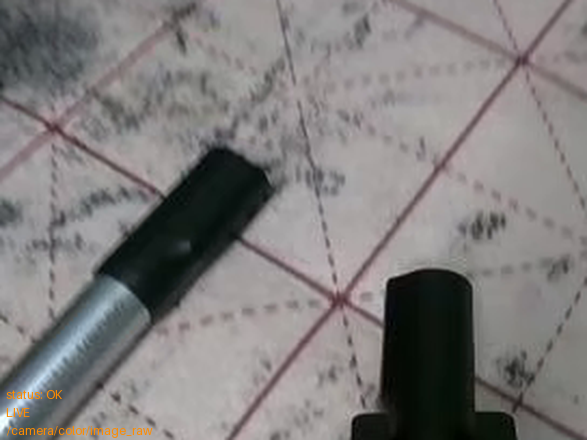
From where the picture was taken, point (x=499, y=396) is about 0.198 m away.
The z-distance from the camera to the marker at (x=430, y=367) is 0.157 m.
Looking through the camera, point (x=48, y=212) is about 0.237 m away.
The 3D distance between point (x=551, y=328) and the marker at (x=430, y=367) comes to 0.062 m.
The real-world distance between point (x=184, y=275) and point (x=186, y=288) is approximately 0.005 m.
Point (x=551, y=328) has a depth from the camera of 0.206 m.
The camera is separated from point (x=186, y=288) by 0.216 m.
